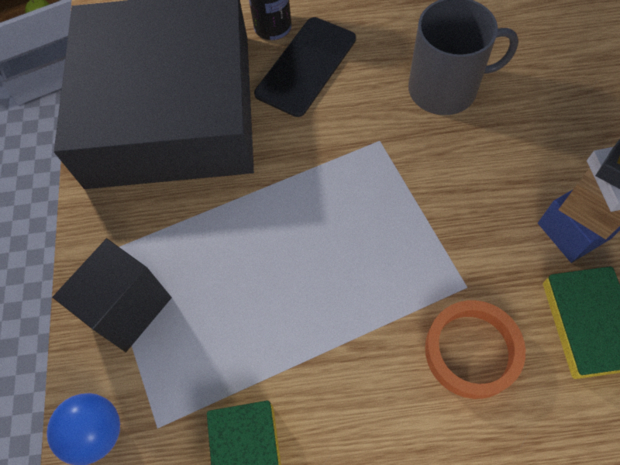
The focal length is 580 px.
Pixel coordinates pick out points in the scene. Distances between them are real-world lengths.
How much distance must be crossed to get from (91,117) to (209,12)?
0.646 feet

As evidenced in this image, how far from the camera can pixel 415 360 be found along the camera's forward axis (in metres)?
0.613

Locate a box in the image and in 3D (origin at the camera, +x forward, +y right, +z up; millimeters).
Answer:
(155, 93), at (669, -178, 160)

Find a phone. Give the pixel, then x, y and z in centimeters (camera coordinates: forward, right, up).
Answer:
(305,67), at (77.4, -0.6, 22.0)

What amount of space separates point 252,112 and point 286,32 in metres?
0.134

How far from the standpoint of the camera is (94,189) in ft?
2.360

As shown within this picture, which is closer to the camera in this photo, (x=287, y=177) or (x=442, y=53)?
(x=442, y=53)

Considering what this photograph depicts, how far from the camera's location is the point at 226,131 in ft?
2.108

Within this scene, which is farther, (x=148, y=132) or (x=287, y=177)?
(x=287, y=177)

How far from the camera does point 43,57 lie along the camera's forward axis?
1.661m

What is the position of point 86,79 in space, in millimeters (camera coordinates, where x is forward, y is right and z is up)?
(683, -263, 180)

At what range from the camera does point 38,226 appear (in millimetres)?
1447

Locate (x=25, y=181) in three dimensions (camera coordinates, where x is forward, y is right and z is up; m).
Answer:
(1.504, -0.735, 0.131)

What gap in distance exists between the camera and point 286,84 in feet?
2.507

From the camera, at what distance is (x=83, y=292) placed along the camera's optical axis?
0.560 meters

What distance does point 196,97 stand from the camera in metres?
0.664

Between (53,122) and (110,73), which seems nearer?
(110,73)

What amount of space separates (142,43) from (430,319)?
18.48 inches

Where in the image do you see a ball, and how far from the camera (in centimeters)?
[83,428], 53.7 centimeters

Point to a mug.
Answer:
(449, 73)

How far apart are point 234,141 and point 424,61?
0.789ft
